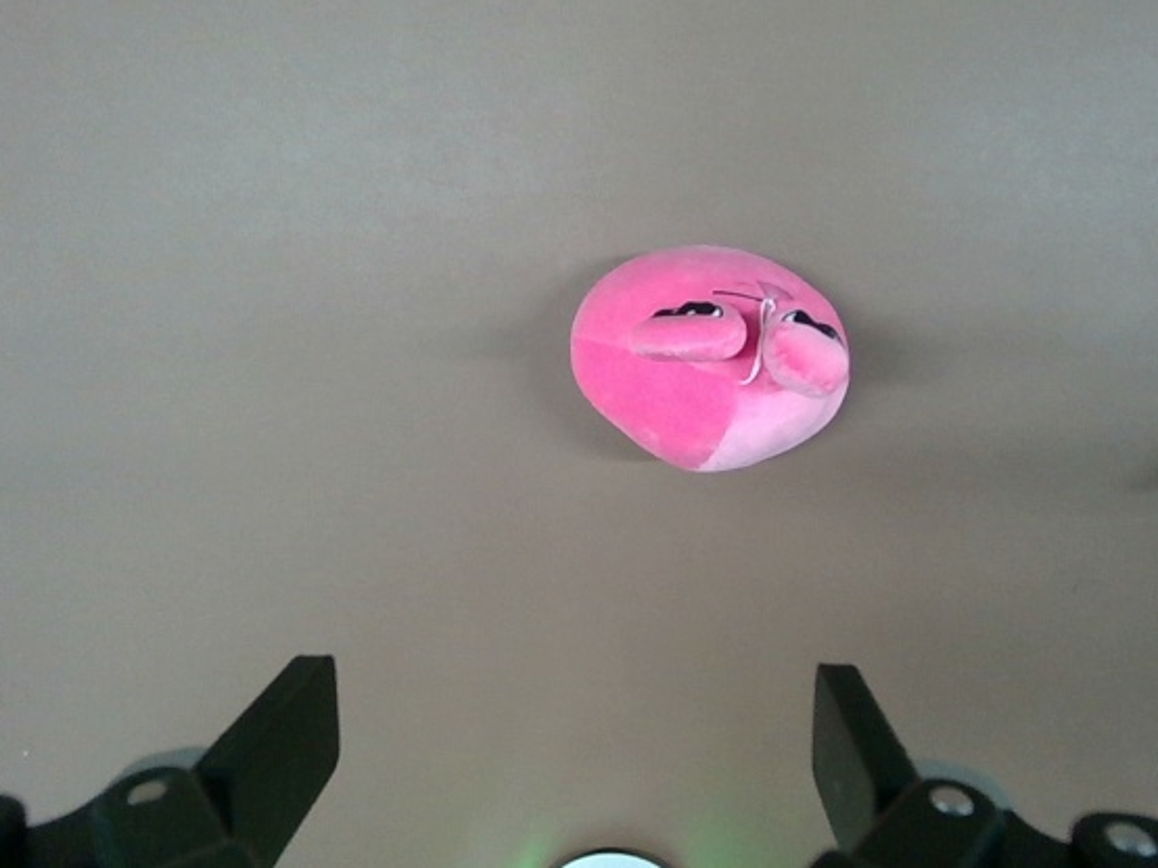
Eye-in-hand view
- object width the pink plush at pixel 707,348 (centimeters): 17.0
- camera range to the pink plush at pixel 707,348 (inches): 17.1
